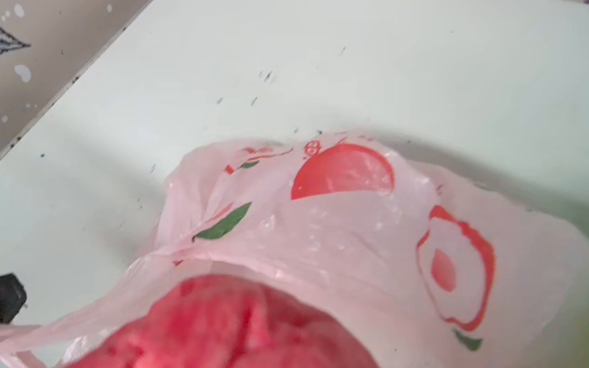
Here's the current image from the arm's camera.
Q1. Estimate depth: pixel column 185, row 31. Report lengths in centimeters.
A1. approximately 56.9 centimeters

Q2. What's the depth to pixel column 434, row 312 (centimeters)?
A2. approximately 22.8 centimeters

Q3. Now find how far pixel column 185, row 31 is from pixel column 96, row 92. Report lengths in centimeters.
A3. approximately 14.0 centimeters

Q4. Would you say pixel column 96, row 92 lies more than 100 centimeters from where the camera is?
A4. no

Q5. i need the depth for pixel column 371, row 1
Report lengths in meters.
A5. approximately 0.559 meters

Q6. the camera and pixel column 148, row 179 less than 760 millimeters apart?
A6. yes

